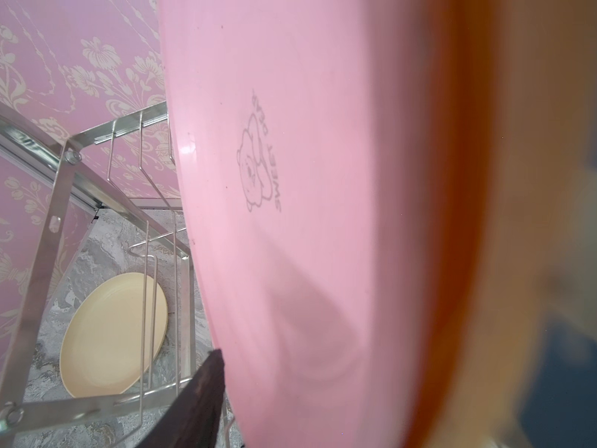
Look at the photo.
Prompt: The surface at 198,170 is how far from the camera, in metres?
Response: around 0.170 m

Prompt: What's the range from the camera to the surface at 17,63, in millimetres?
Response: around 343 mm

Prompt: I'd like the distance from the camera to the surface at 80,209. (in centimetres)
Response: around 62.7 cm

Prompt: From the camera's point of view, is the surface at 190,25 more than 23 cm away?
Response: nope

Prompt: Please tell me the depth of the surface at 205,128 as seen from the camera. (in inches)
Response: around 6.0 in

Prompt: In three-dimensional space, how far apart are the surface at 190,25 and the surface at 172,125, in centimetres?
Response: around 7.2 cm

